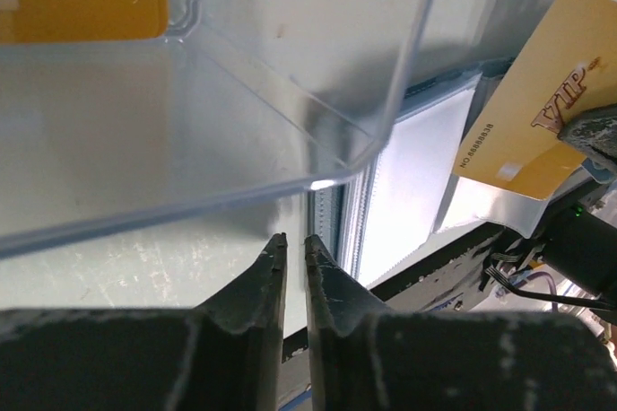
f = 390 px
To reach the orange-tan credit card seen at (596, 60), the hand has to go right.
The along-axis distance from the fingertips to the orange-tan credit card seen at (596, 60) works out to 4.8 centimeters.
